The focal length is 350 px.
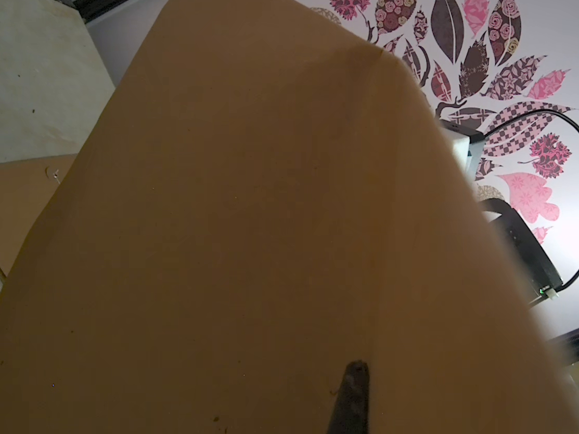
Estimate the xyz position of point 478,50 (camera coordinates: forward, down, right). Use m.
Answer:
(0.611, -0.312, 0.374)

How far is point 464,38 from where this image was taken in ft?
2.017

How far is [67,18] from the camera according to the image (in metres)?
0.696

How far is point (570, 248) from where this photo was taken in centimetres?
63.0

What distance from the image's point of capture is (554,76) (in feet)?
1.903

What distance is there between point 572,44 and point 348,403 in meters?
0.803

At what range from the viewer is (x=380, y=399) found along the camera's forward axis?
3.08 inches

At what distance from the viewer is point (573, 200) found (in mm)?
612

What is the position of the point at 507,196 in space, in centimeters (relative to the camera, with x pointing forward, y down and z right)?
(64.7, -3.8, 45.1)

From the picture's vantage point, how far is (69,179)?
0.161 m

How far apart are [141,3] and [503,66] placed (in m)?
0.747

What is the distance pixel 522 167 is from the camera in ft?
2.061

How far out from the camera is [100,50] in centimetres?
80.3

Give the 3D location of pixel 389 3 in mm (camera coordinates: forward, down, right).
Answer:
(643, -400, 198)
